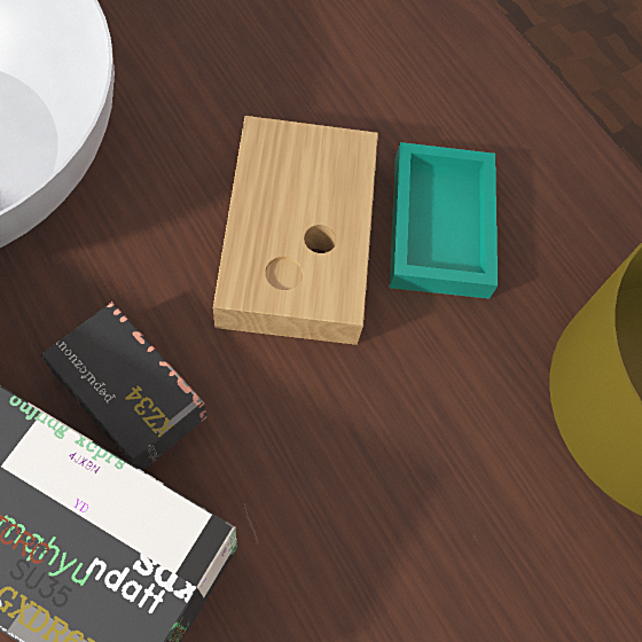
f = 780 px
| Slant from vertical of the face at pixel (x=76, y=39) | 30° |
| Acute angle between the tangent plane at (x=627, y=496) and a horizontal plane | 89° |
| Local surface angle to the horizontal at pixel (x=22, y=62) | 41° |
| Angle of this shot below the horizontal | 65° |
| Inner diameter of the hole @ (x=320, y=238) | 0.02 m |
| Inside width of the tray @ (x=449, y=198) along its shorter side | 0.05 m |
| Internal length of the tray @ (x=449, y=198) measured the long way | 0.08 m |
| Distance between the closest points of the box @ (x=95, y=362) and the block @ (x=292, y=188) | 0.04 m |
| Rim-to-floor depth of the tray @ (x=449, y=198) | 0.01 m |
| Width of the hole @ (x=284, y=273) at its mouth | 0.02 m |
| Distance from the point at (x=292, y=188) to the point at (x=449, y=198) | 0.10 m |
